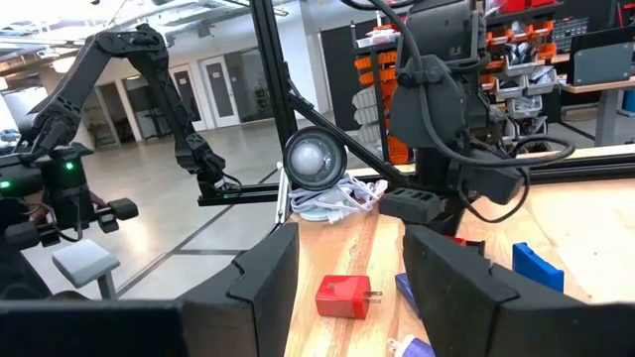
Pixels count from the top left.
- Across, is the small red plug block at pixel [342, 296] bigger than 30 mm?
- Yes.
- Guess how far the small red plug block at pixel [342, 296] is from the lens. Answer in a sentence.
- The z-distance from the camera to the small red plug block at pixel [342, 296] is 358 mm.
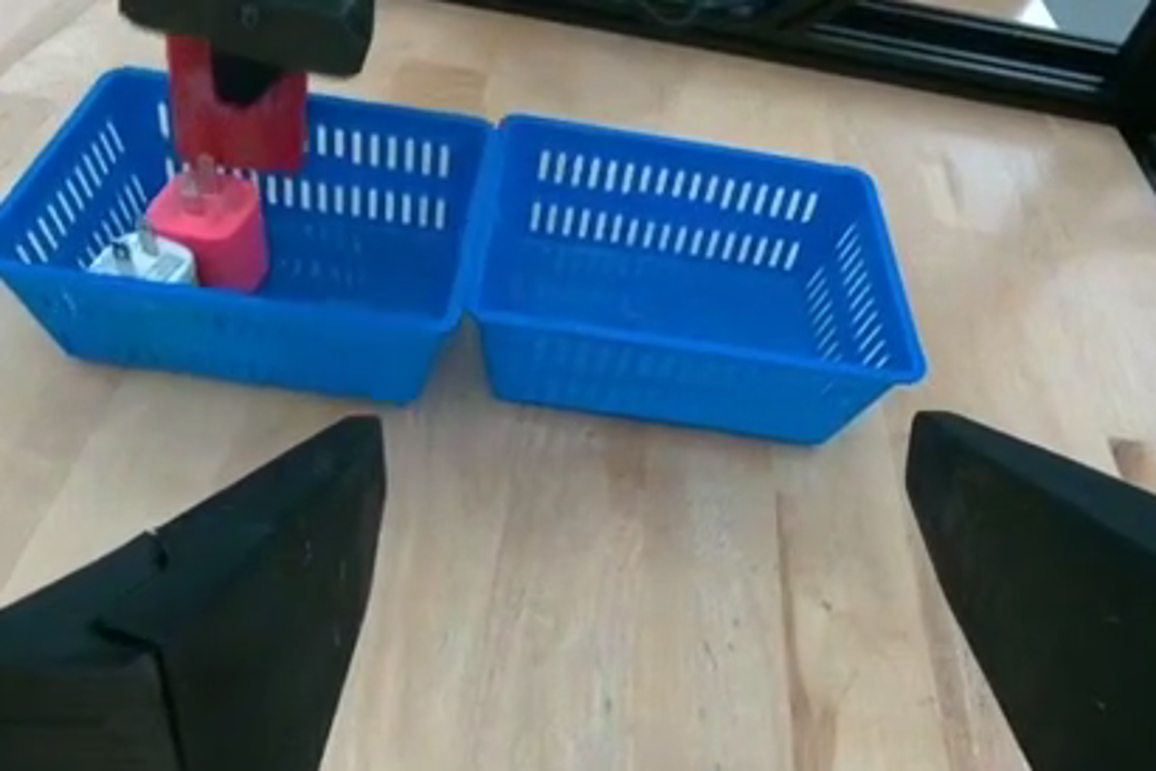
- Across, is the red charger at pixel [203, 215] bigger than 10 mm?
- Yes.
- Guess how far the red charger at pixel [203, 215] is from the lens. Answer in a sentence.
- The z-distance from the camera to the red charger at pixel [203, 215] is 318 mm.
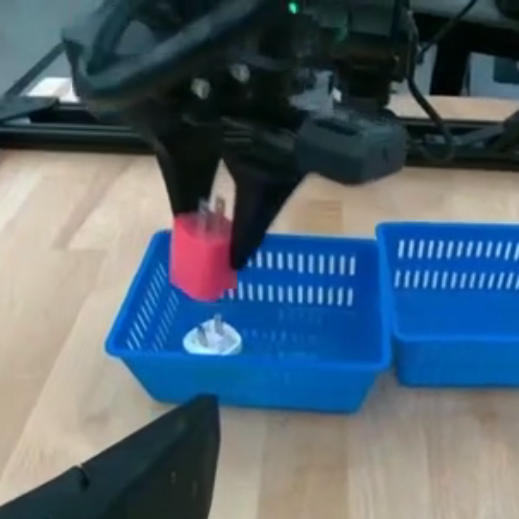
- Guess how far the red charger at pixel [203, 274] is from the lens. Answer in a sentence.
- The z-distance from the camera to the red charger at pixel [203, 274] is 304 mm.
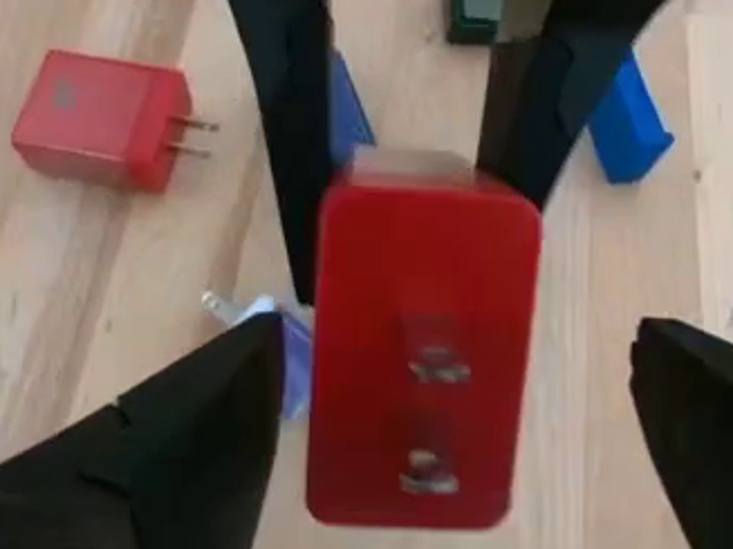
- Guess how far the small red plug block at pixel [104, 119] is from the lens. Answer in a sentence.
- The z-distance from the camera to the small red plug block at pixel [104, 119] is 273 mm.
